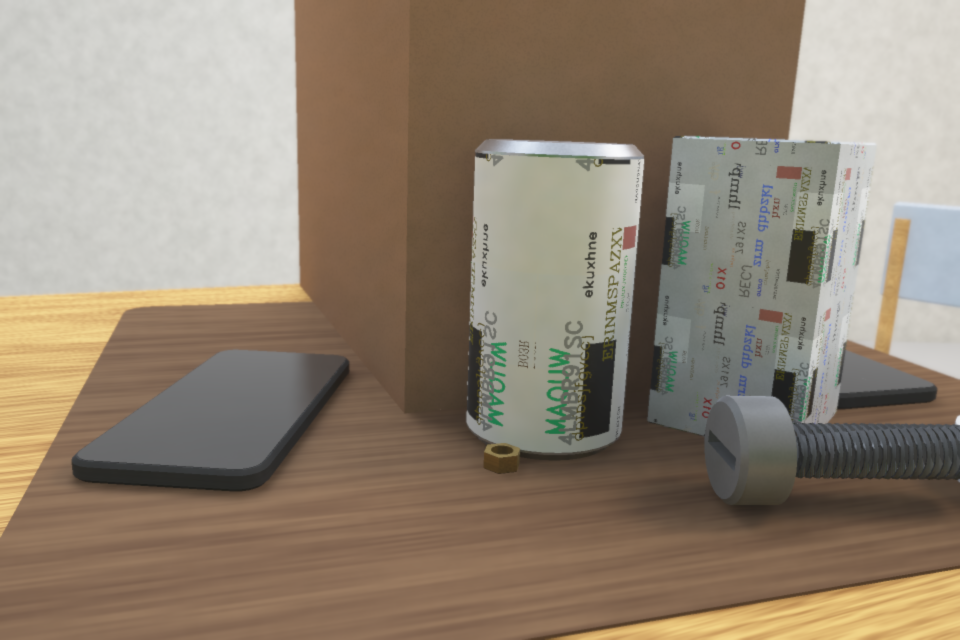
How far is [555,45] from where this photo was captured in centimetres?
33.9

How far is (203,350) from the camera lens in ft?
1.44

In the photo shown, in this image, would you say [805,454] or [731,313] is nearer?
[805,454]

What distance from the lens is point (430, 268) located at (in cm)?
34.1

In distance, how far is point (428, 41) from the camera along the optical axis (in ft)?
1.04

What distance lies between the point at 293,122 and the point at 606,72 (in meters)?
3.40

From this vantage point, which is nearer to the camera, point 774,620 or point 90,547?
point 774,620

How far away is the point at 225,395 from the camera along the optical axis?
0.34 metres

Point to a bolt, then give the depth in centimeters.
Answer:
(814,450), 26.9 centimeters

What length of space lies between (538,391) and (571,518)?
0.176 feet

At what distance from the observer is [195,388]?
35.1 centimetres

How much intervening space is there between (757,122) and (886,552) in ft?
0.72

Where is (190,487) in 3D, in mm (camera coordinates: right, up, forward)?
(-101, -58, 272)

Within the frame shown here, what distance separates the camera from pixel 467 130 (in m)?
0.33

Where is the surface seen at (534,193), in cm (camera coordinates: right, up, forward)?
(2.0, 4.6, 28.1)

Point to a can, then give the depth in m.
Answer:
(552, 294), 0.288 m

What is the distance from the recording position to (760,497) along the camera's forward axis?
0.26 meters

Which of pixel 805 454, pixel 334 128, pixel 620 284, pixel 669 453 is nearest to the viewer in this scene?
pixel 805 454

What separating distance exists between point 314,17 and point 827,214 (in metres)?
0.35
